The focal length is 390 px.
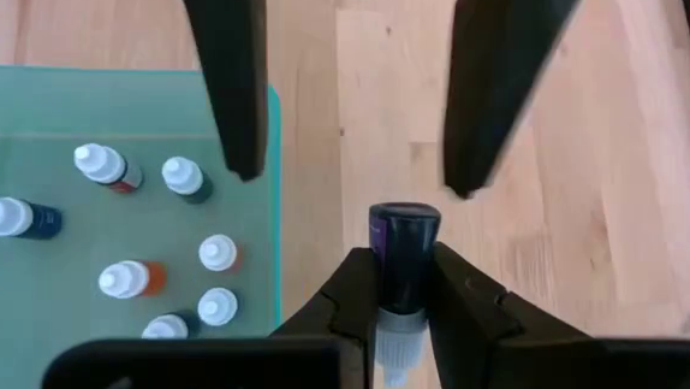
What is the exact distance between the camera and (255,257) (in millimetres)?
229

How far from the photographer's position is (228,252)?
196mm

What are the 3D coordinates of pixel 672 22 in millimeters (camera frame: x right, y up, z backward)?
(275, 144, -308)

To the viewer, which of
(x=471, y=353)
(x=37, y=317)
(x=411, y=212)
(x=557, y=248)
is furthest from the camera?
(x=557, y=248)

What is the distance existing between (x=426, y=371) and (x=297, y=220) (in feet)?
0.386

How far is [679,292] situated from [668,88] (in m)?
0.159

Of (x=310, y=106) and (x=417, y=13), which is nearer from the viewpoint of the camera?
(x=310, y=106)

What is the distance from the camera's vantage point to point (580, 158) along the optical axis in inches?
10.71

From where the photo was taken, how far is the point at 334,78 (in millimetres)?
258

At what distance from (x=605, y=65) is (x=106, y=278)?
1.176 feet

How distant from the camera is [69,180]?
22.4 centimetres

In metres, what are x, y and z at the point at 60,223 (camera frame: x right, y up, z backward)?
(-0.155, -0.016, -0.217)

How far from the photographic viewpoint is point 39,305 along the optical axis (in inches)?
8.21

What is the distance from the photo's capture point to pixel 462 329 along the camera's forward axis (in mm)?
71

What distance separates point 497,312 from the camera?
64 millimetres

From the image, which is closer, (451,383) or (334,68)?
(451,383)

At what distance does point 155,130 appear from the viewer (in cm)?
22.9

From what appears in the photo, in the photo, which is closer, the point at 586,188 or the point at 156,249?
the point at 156,249

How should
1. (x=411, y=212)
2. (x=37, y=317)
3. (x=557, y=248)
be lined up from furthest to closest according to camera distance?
(x=557, y=248)
(x=37, y=317)
(x=411, y=212)

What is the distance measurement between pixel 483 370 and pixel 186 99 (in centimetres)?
18.8

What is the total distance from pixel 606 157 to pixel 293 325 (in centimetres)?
29.8

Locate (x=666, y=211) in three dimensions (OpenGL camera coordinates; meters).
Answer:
(0.238, -0.013, -0.274)

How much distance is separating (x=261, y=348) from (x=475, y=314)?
0.141 feet
